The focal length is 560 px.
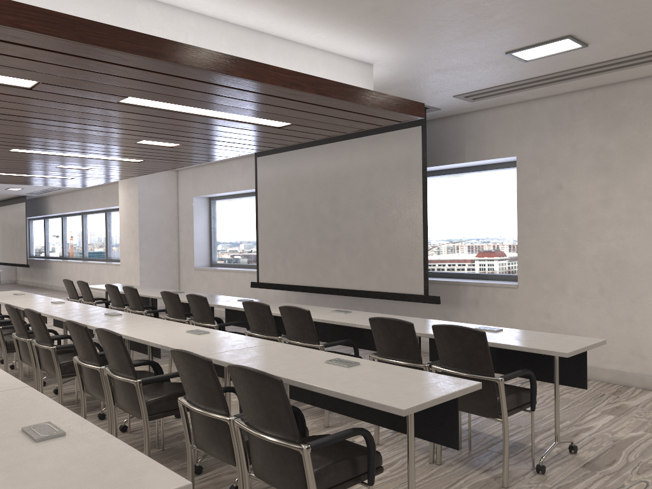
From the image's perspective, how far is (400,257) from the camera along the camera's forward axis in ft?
21.9

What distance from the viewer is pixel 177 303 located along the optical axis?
231 inches

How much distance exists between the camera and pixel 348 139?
7.25 m

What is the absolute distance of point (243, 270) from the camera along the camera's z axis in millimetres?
10086

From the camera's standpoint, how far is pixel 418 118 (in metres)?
4.74

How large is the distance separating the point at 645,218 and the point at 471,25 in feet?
9.01

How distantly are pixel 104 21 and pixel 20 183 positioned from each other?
735 cm

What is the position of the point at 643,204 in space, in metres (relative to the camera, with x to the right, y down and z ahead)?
(3.00, -0.38, 5.33)

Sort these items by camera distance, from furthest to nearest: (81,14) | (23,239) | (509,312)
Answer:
(23,239), (509,312), (81,14)

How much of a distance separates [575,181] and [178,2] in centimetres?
425

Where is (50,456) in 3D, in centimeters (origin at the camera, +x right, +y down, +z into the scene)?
(-88, 68, 180)

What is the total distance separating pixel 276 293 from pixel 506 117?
4782 millimetres

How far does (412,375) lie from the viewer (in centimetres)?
279

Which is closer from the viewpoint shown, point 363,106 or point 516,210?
point 363,106

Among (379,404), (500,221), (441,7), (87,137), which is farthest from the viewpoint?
(500,221)

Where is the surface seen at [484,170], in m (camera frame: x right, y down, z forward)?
(1.95, -0.91, 6.98)

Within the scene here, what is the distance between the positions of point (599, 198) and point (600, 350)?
4.96ft

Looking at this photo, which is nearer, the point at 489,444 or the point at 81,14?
the point at 81,14

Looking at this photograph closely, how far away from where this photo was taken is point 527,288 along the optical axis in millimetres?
6187

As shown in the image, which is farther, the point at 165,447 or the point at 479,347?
the point at 165,447

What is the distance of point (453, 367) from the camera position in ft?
11.4

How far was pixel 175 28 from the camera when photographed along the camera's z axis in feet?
11.5

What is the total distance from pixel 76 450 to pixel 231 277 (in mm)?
8581
